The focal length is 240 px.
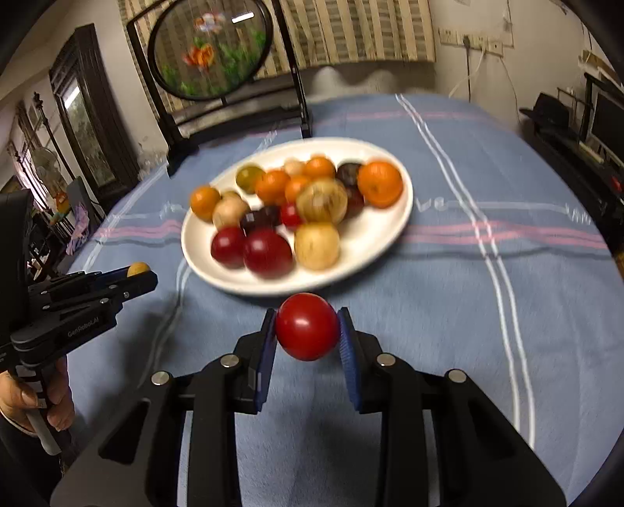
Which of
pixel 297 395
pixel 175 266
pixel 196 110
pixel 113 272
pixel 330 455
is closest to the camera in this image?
pixel 330 455

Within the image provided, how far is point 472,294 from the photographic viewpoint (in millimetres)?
156

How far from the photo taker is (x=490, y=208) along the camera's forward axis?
0.20 meters

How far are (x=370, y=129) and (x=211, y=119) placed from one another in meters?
1.08

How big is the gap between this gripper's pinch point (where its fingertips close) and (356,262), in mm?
58

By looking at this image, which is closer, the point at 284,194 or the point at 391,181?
the point at 391,181

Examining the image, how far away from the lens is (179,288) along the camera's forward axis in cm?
22.9

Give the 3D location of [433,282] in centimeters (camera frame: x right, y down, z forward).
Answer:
(10.0, 2.2, 17.3)

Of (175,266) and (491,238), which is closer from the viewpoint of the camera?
(491,238)

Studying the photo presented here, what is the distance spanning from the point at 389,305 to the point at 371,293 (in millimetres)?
18

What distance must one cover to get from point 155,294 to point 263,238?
0.529 ft

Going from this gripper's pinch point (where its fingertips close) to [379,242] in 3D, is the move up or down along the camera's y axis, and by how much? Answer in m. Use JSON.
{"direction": "up", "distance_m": 0.046}

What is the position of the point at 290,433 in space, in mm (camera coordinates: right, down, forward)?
(-12, 117, 125)

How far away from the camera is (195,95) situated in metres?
0.41

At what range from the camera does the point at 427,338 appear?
14.7 cm

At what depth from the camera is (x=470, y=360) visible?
0.13m

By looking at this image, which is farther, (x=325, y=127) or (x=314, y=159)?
(x=325, y=127)

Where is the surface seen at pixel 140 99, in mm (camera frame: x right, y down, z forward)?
(-1040, -956, 966)

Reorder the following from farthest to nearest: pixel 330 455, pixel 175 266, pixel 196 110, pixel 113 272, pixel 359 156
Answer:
pixel 196 110, pixel 359 156, pixel 175 266, pixel 113 272, pixel 330 455

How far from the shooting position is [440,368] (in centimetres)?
13.1

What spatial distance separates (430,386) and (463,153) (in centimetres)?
33.5

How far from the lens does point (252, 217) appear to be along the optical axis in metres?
0.21

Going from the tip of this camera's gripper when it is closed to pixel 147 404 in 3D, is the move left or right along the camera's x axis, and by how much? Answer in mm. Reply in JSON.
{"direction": "left", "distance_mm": 50}

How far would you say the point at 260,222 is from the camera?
8.45 inches

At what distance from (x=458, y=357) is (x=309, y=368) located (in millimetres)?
106

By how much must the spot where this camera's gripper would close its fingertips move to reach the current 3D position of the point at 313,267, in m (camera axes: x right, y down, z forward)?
(0.003, -0.026, 0.067)

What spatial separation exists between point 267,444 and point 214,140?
64.8 cm
